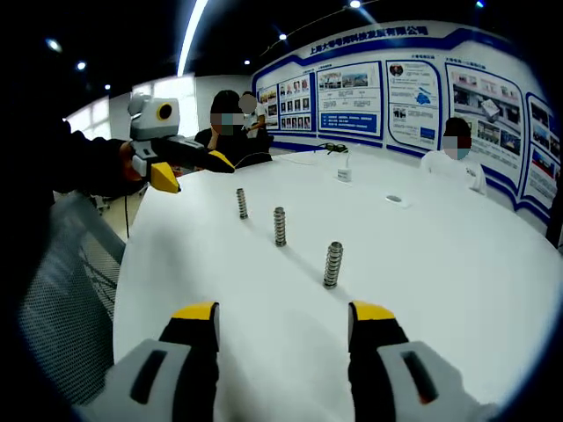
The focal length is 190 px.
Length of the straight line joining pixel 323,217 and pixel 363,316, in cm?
~26.1 cm
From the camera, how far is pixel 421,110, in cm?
~131.7 cm
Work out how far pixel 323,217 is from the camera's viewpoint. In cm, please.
~33.7 cm
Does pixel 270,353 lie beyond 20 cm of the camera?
No
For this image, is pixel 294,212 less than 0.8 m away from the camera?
Yes
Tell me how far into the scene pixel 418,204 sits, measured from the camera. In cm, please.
~38.2 cm
